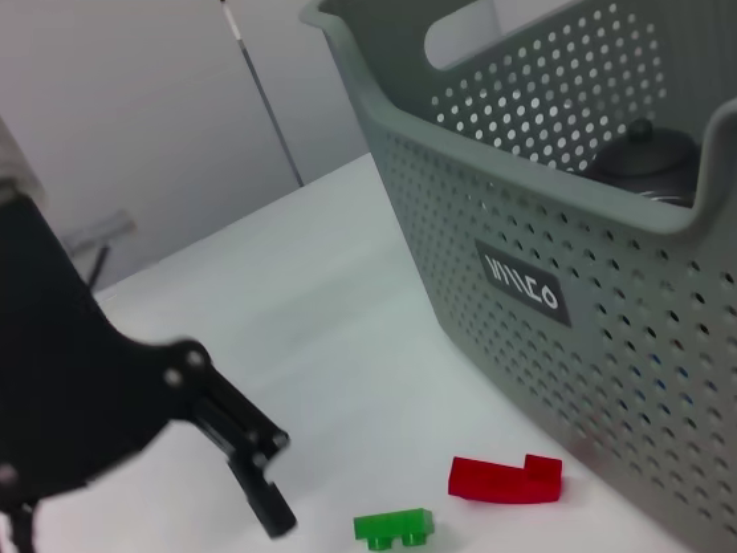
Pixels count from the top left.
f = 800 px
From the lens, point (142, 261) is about 825 mm away.
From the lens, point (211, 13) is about 763 mm away.
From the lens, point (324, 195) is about 688 mm away.
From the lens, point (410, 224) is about 391 mm away.
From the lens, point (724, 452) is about 238 mm away.
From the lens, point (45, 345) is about 260 mm away.
